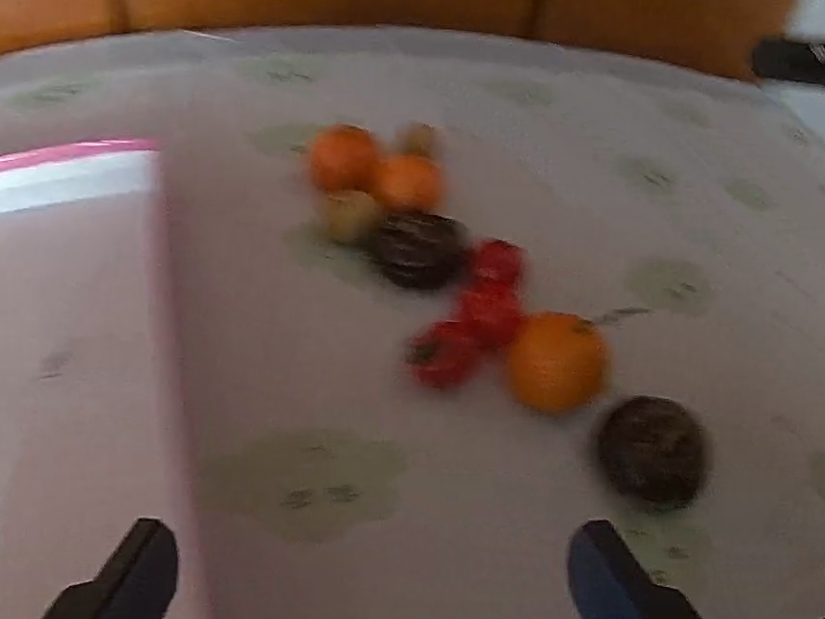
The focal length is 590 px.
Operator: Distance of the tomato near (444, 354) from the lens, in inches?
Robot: Roughly 8.8 inches from the viewpoint.
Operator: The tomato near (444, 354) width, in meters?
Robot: 0.027 meters or so.
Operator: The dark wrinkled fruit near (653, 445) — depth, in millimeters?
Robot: Estimated at 205 millimeters.
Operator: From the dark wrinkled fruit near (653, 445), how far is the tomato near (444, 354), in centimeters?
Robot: Estimated: 8.8 centimeters.
